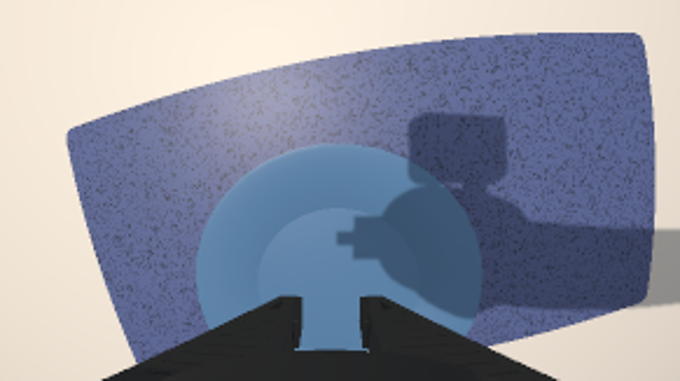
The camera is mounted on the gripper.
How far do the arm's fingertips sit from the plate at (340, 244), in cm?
I estimate 15.1 cm.

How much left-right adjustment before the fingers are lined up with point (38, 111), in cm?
24.2 cm to the left or so.

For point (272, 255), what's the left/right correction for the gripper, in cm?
4.1 cm to the left, approximately.

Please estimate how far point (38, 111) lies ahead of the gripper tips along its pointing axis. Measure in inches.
6.4 in in the pointing direction.

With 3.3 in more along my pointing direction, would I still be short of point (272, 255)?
Yes

